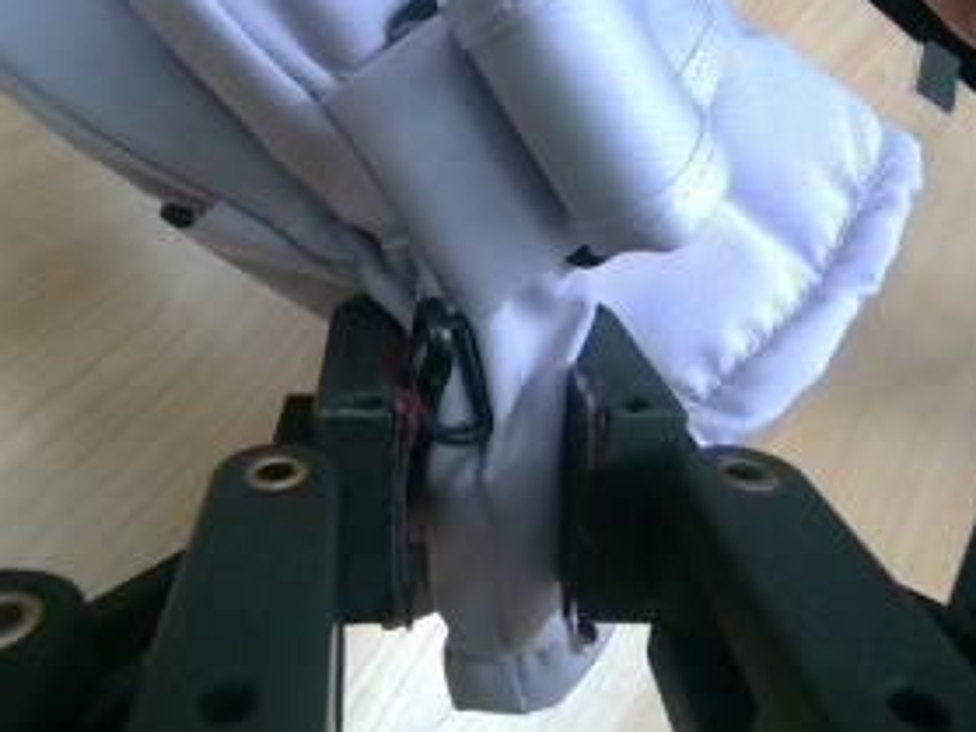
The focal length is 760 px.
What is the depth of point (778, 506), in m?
0.068
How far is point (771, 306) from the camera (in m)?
0.103
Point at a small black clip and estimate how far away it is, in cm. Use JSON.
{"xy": [442, 344], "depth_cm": 8.4}
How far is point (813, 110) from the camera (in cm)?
11.0
